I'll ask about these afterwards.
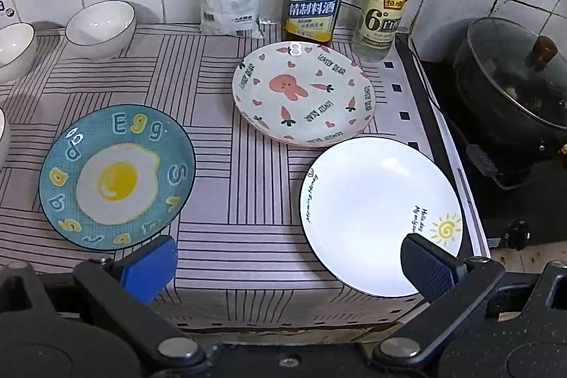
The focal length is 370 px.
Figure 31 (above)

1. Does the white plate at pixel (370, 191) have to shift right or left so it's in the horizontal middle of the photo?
Left.
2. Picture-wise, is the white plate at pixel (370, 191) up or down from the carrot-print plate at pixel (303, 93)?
Down.
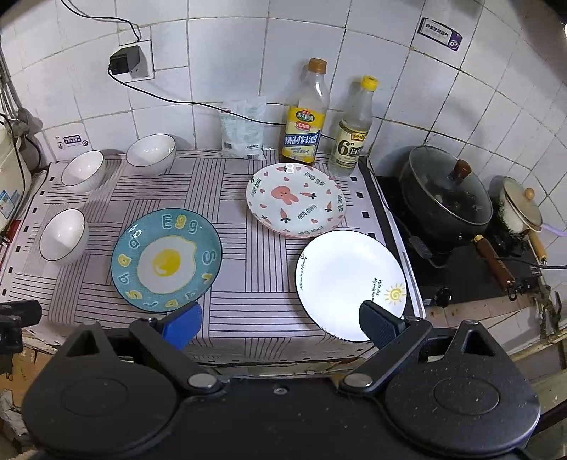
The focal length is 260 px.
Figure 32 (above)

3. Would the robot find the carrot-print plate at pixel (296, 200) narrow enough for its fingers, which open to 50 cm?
Yes.
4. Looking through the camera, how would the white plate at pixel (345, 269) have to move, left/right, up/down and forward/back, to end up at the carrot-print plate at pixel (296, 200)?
8.0 cm left, 13.2 cm up and 8.0 cm forward.
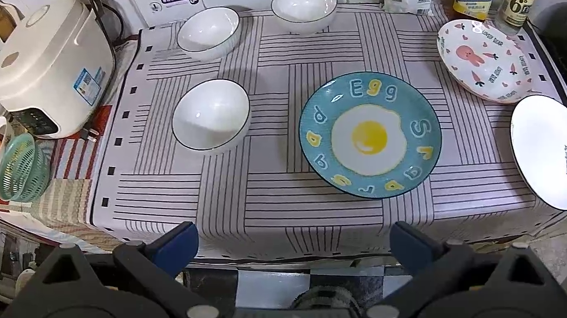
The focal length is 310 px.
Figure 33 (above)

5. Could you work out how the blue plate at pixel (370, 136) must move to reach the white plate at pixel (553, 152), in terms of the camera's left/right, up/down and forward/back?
34.6 cm right, 2.2 cm down and 4.7 cm back.
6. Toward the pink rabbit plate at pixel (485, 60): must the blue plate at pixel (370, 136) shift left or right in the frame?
Right.
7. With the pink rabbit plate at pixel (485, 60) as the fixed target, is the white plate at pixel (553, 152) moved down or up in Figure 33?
Up.
